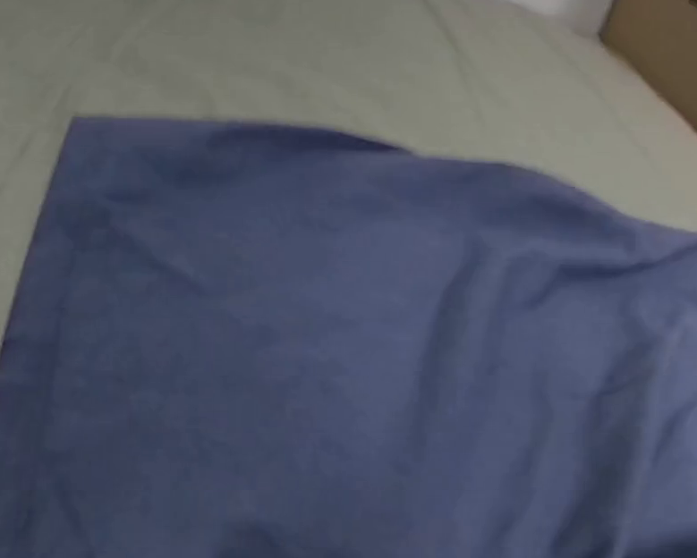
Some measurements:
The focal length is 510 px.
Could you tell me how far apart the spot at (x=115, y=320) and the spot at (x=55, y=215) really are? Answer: My estimate is 6.3 cm.
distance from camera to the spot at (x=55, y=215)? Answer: Looks like 18.6 cm.
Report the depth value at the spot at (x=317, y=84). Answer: 34.0 cm, roughly.
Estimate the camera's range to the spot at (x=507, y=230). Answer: Depth: 27.0 cm.
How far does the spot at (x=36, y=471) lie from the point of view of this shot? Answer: Around 11.8 cm.
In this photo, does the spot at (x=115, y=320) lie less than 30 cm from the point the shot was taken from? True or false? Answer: True.
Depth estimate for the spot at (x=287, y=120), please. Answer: Estimated at 29.4 cm.
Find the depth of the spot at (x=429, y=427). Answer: It's about 17.6 cm away.
